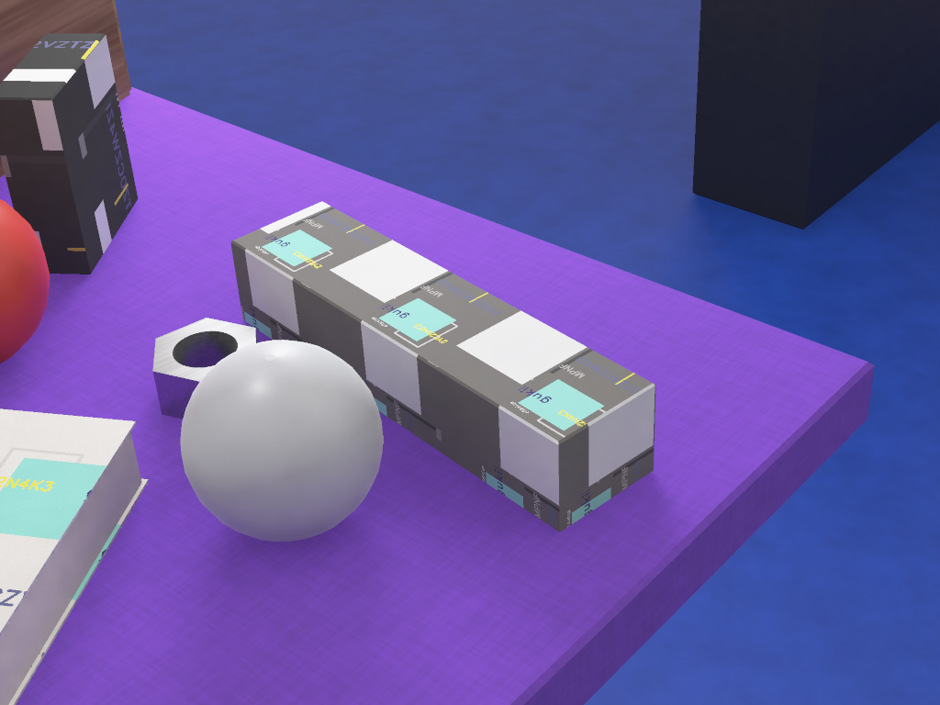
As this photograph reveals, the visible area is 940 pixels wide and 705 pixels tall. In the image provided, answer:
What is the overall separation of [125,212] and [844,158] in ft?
5.176

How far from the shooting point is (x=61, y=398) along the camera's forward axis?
57.4 cm

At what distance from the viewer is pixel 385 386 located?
0.545m

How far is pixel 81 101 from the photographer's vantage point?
0.633 meters

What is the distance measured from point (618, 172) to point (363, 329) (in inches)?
68.65

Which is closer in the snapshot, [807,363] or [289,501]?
[289,501]

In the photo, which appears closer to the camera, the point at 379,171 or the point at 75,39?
the point at 75,39

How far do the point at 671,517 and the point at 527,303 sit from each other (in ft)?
0.475

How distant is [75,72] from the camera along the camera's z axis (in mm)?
626

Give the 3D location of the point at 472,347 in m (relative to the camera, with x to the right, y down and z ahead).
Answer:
(0.001, -0.002, 0.521)

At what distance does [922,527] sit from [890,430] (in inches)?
6.61

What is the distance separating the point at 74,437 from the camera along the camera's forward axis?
1.666ft

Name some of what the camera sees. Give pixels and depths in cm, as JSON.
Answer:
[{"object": "box", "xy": [67, 149], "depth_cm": 62.0}]

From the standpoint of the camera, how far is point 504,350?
51.9 centimetres

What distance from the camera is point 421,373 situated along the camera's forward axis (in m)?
0.521

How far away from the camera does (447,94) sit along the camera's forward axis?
2.503m

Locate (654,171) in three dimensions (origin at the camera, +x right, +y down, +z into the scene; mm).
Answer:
(279, -275, 2240)

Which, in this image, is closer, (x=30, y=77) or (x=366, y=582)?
(x=366, y=582)
